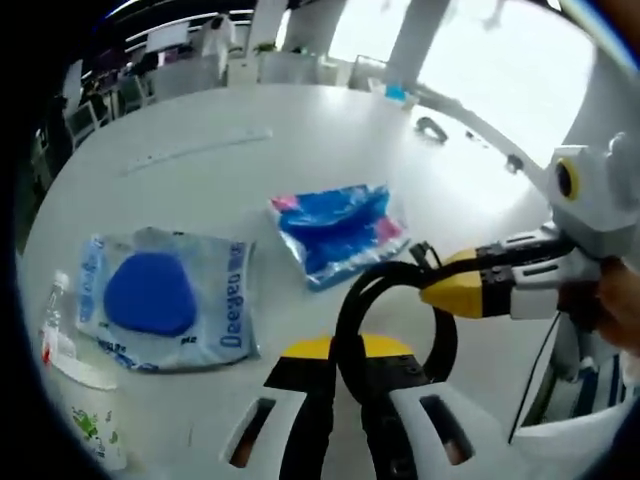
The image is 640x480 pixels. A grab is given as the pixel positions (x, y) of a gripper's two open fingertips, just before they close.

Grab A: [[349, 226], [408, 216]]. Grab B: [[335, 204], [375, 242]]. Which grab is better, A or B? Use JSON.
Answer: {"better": "B", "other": "finger_hits_object"}

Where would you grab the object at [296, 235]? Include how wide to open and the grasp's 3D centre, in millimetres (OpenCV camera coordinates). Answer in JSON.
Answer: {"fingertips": [[318, 211], [366, 275]], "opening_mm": 88, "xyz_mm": [0, -5, 210]}

